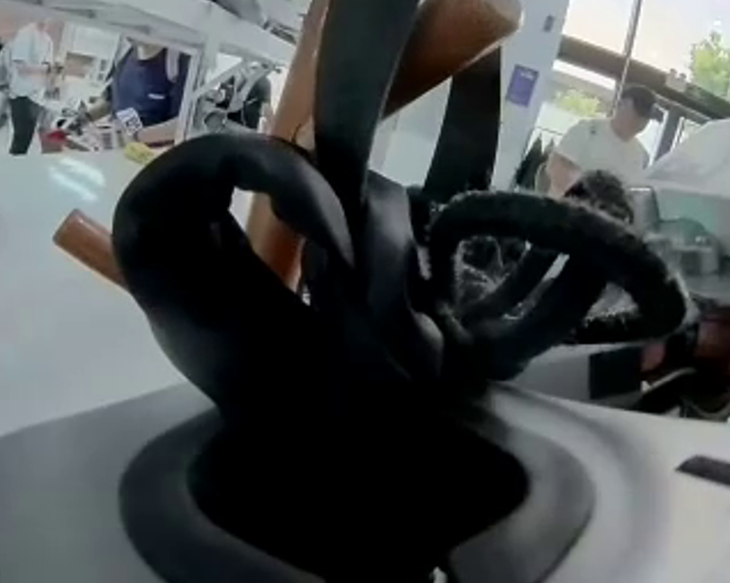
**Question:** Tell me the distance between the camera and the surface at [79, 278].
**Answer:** 449 millimeters

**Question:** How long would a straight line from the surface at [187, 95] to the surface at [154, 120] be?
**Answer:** 219 millimeters

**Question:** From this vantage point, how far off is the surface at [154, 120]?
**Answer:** 1186 millimeters

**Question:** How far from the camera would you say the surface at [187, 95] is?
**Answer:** 1096 millimeters

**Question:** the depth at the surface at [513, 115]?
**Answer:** 4021 millimeters

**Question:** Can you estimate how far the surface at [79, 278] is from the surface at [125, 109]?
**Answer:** 1180 millimeters

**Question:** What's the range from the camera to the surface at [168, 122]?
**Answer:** 1161 millimeters

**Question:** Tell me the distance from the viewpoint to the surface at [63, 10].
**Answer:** 512 millimeters

